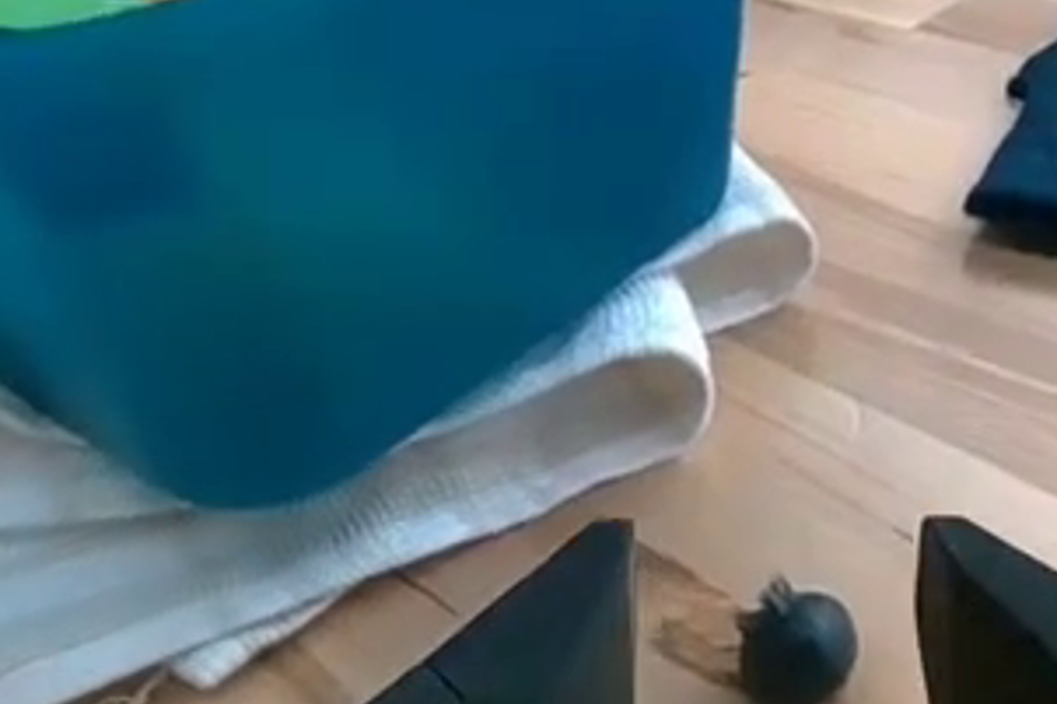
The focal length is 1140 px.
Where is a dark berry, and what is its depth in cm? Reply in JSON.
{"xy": [796, 628], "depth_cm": 14.1}
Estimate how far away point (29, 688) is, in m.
0.15
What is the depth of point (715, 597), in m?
0.16
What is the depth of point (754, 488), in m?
0.18
